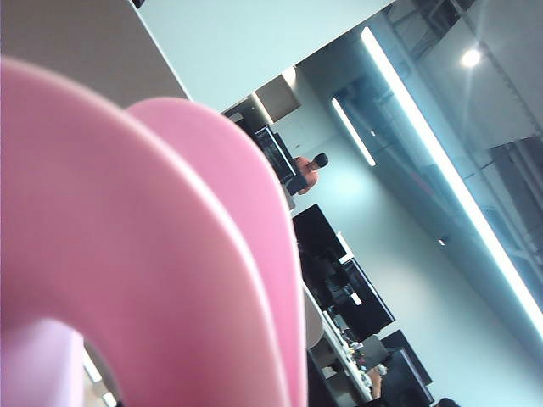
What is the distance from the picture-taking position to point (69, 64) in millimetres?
550

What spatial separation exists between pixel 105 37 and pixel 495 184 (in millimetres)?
4266

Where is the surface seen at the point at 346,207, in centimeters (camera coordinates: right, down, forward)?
(104.8, 7.6, 575.5)

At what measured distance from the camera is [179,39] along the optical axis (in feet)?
6.447

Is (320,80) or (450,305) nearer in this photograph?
(450,305)

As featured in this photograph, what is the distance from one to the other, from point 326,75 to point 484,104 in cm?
339.7

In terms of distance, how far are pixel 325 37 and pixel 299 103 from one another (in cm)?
434.8

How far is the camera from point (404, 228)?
5505mm

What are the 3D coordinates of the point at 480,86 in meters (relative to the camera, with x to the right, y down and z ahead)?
(1.789, -1.018, 3.397)

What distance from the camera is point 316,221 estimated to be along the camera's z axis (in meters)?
3.468

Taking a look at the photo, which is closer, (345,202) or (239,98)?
(239,98)

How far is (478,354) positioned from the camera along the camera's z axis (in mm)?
4753

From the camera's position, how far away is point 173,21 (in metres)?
1.912

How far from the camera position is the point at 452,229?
539.6cm

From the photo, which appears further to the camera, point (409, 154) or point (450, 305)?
point (409, 154)

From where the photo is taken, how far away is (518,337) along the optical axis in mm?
4732

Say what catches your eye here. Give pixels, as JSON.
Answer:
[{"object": "can", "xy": [127, 255]}]

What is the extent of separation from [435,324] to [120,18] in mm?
5287
